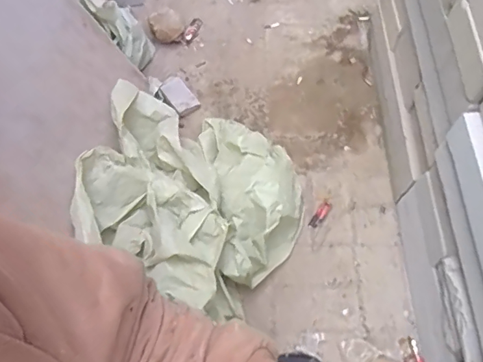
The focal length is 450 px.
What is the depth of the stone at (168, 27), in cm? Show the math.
Opposite edges: (159, 10), (174, 41)
Actual size: about 11.0 cm
Apparent size = sqrt((174 - 159)^2 + (41 - 10)^2) = 34 px
Distance from the camera = focal length * actual size / apparent size = 450 * 11.0 / 34 = 145.6 cm
